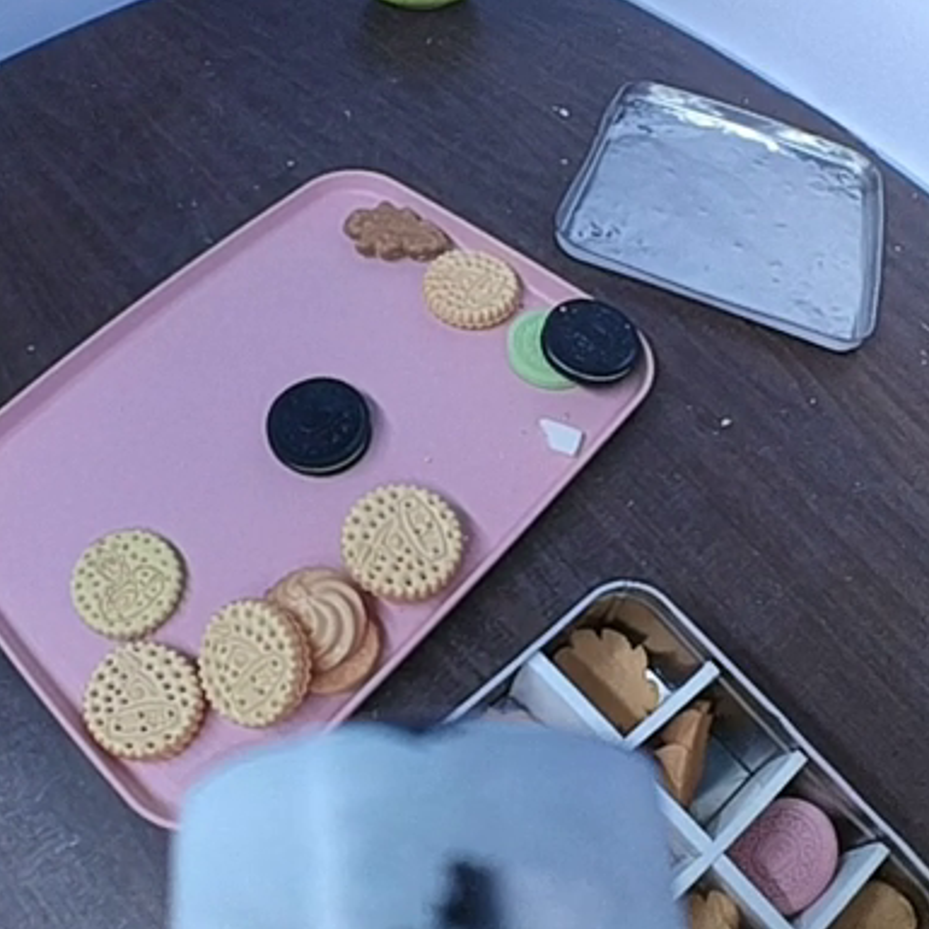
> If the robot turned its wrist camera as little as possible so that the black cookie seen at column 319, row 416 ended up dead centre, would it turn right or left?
left
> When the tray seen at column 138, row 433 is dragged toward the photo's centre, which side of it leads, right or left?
right
